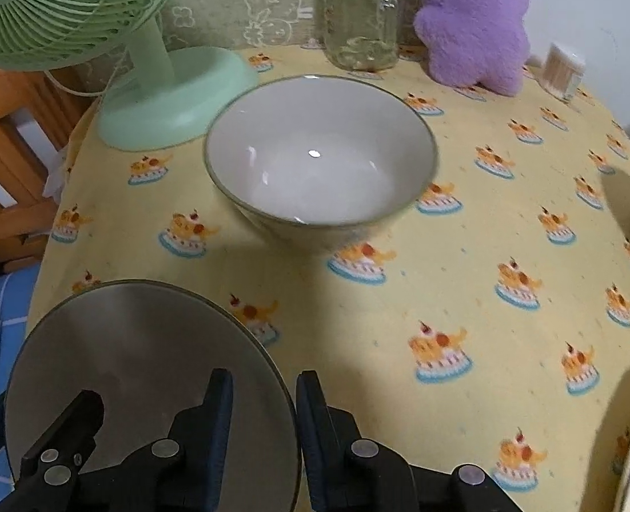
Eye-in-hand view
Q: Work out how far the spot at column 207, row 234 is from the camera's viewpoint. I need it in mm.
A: about 230 mm
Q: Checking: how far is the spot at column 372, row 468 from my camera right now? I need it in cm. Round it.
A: about 7 cm
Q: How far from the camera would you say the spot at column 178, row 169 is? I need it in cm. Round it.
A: about 26 cm
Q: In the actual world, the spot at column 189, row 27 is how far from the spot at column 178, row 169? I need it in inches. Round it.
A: about 9 in
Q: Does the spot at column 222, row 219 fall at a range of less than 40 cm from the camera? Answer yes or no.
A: yes
